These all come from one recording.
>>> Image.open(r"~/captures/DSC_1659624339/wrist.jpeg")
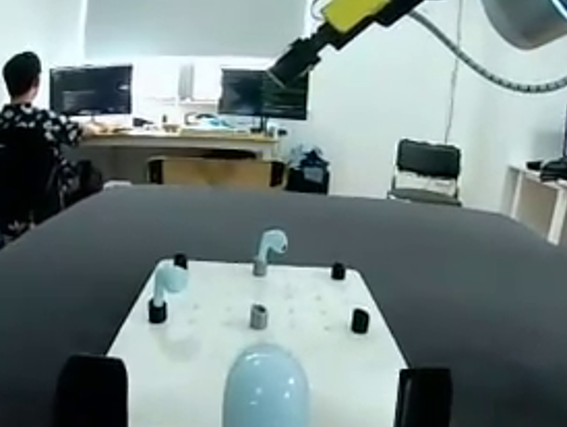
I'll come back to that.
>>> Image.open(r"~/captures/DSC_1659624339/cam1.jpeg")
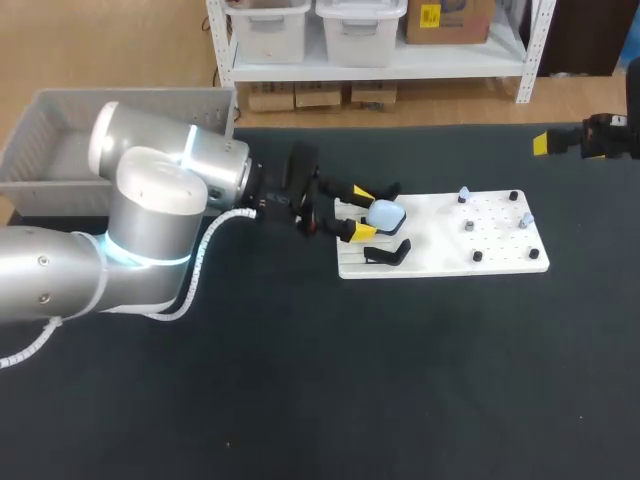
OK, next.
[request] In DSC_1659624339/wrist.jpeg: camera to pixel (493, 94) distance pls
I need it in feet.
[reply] 8.7 feet
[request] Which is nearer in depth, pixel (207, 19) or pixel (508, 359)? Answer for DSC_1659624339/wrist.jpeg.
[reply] pixel (508, 359)
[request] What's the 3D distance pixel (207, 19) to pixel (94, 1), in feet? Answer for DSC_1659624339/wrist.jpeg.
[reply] 2.8 feet
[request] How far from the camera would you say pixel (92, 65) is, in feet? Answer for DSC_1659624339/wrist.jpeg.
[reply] 8.9 feet
